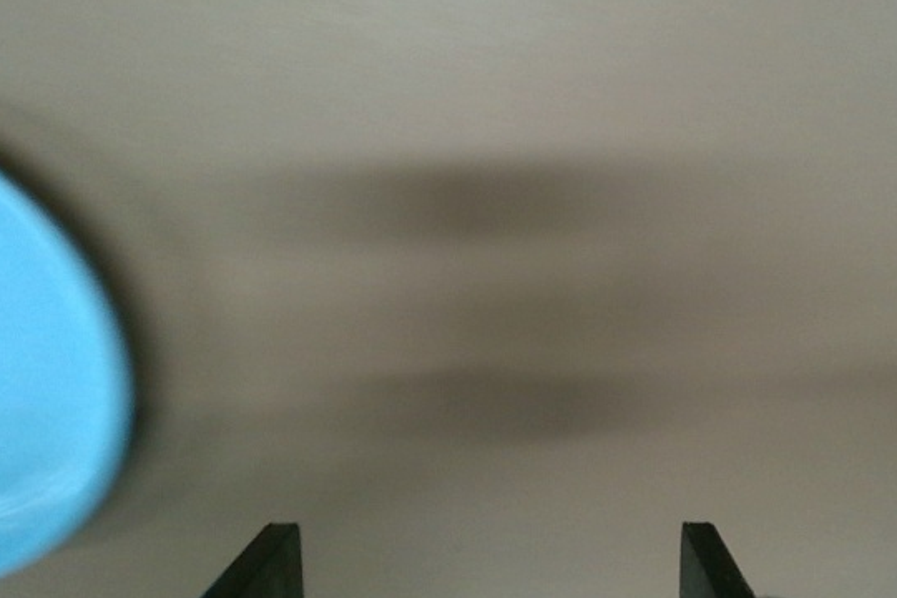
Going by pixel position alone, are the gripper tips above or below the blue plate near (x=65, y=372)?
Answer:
Below
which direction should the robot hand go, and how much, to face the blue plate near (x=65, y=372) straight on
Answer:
Left 0.170 metres; up 0.024 metres
